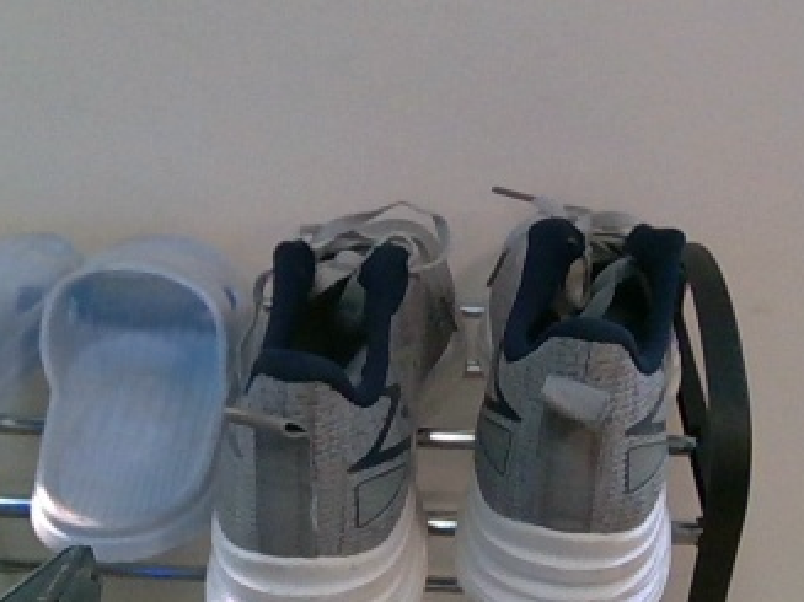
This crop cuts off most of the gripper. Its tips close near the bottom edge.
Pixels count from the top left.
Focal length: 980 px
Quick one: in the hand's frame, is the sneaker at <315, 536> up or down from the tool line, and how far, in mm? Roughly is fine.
down 134
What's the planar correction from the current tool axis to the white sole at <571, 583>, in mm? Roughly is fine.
right 40 and down 159
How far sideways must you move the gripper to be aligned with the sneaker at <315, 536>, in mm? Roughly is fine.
left 44
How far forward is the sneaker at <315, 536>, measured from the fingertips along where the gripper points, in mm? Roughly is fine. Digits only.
167
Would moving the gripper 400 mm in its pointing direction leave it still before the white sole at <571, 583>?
No
